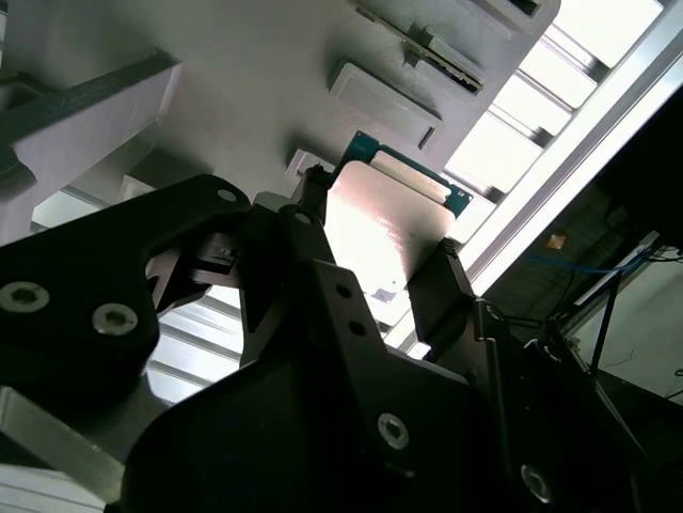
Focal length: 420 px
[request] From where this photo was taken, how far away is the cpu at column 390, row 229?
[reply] ~14.8 cm
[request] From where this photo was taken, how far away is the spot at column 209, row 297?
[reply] ~28.6 cm
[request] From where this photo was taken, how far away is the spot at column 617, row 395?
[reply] ~149.5 cm
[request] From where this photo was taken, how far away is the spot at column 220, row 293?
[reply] ~28.4 cm
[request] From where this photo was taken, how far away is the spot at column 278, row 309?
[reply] ~9.8 cm
